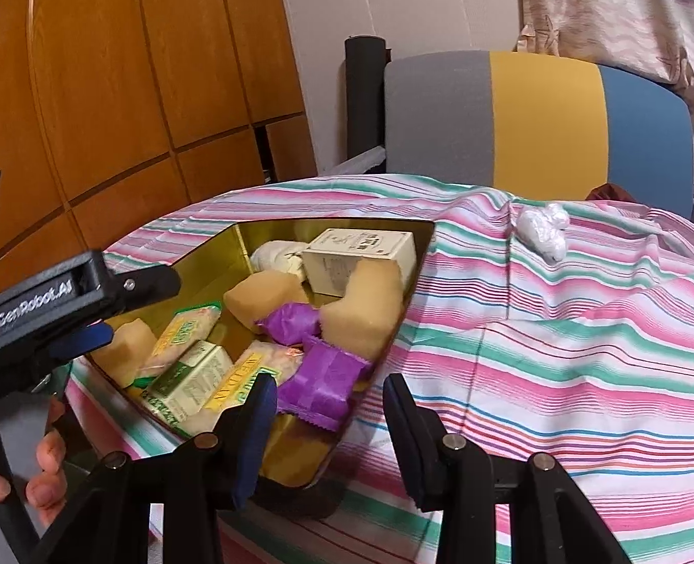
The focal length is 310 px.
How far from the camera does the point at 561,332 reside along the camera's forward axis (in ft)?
0.671

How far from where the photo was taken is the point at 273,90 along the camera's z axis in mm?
1143

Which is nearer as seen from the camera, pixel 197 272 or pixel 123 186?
pixel 197 272

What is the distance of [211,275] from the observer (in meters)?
0.383

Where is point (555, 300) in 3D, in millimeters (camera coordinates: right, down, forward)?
(213, 16, 266)

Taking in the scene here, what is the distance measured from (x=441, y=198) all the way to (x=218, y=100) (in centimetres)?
91.1

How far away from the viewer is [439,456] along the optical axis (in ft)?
0.228

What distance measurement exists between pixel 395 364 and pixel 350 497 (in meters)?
0.085

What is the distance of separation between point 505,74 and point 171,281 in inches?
41.16

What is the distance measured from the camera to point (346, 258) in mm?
279

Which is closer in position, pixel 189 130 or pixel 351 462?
pixel 351 462

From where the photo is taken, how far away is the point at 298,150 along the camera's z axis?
136.9 cm

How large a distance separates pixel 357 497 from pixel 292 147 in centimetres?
140.6

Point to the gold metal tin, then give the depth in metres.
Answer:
(214, 251), 0.384 metres

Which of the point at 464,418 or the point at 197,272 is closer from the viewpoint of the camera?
the point at 464,418

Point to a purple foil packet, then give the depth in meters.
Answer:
(323, 382), 0.175 meters

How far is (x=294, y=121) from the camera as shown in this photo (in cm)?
130.2

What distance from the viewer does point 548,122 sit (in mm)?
700

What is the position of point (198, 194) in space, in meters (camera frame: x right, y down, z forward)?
(-0.497, -0.302, 0.948)
